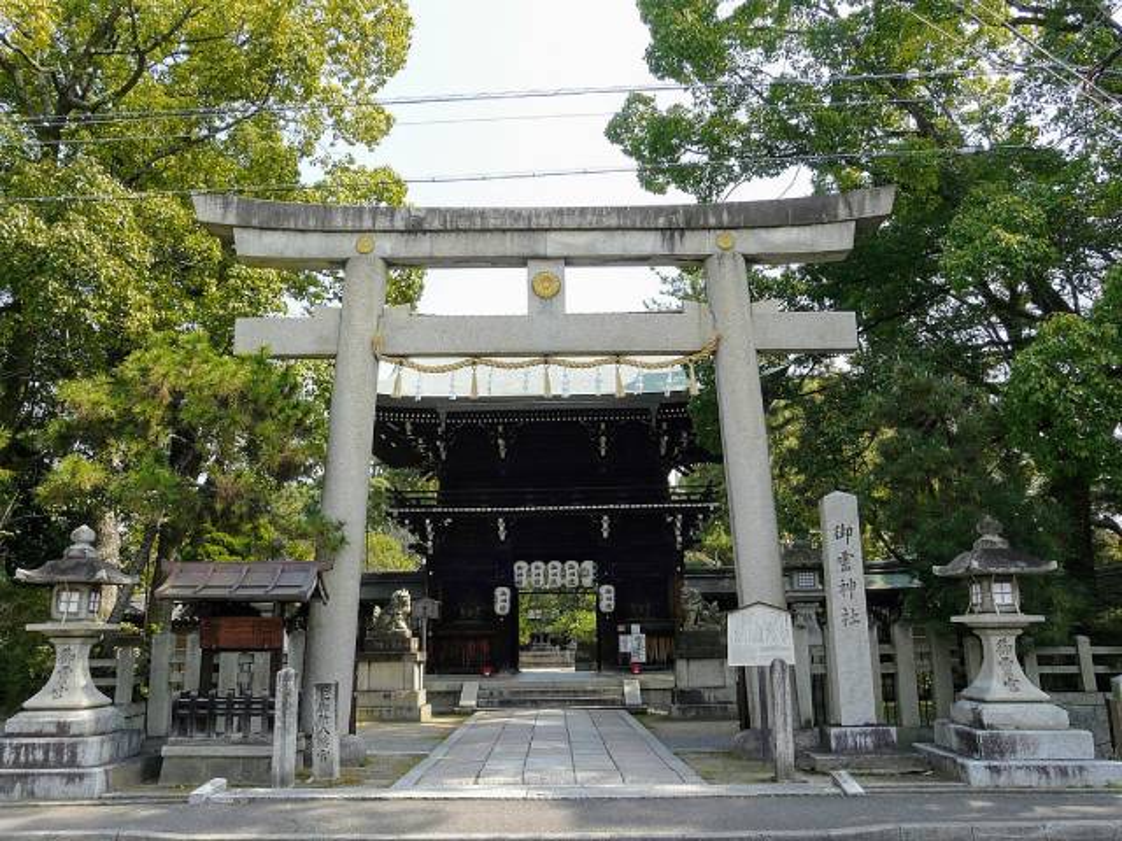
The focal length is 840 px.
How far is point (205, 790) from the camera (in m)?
7.80
